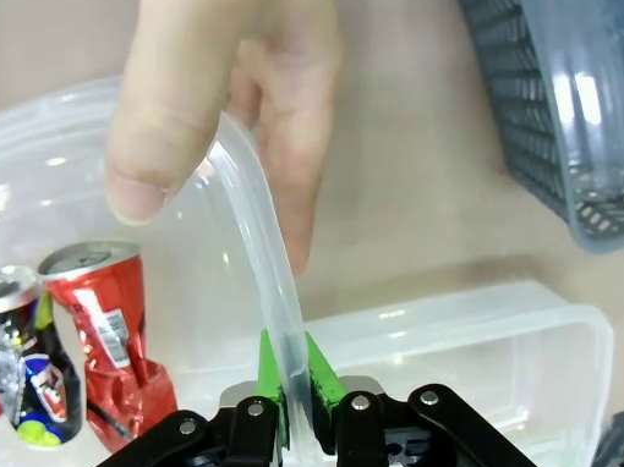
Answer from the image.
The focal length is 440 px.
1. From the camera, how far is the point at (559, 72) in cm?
Approximately 29.5 centimetres.
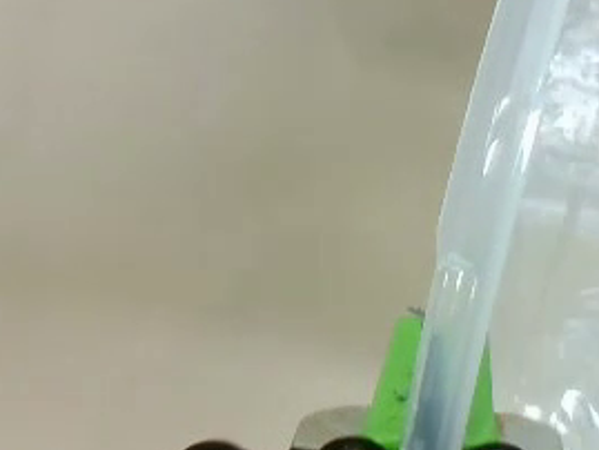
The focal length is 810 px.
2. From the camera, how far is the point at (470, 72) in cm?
Approximately 30.7 centimetres.
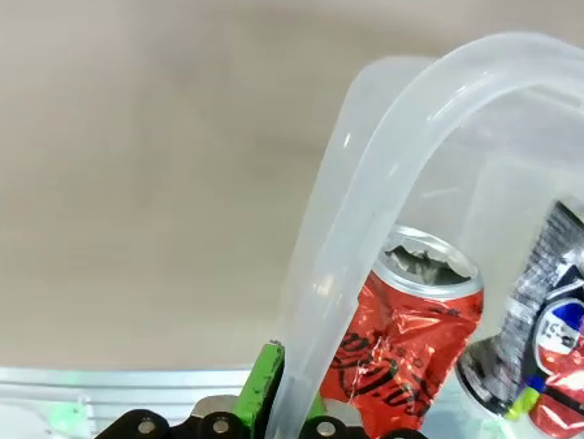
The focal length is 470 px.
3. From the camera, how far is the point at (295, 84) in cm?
Approximately 30.3 centimetres.
